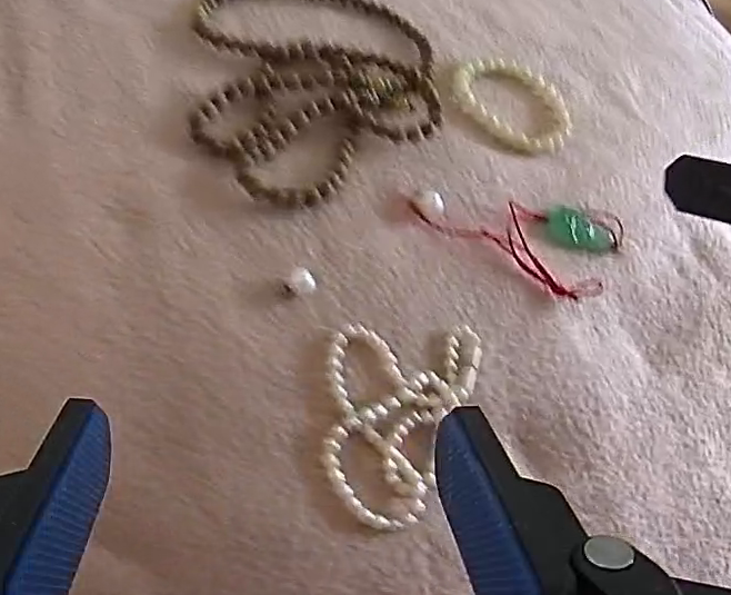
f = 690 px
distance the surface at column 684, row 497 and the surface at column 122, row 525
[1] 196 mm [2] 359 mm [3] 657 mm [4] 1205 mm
[1]

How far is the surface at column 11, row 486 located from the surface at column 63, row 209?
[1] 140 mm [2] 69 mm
[1]

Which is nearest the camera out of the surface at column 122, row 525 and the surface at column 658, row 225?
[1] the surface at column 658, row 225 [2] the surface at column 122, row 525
[2]

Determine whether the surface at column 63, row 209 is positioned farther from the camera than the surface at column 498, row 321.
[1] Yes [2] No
[2]

